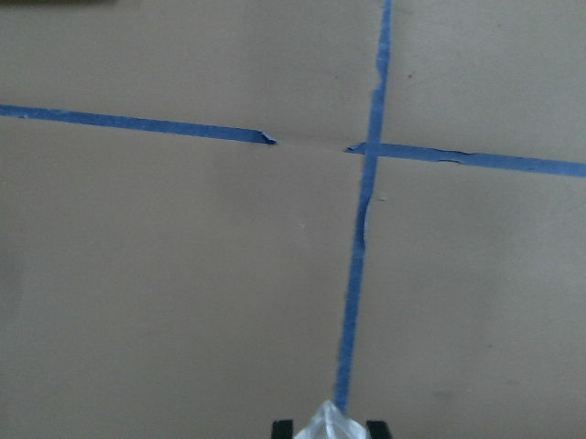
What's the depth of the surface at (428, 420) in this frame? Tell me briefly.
Maybe 29.9 centimeters.

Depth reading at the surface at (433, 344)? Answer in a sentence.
The surface at (433, 344) sits about 30.2 centimeters away.

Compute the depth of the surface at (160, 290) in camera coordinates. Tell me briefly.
33.4 centimeters from the camera.

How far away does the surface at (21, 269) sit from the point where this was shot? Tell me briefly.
About 35.3 centimeters from the camera.

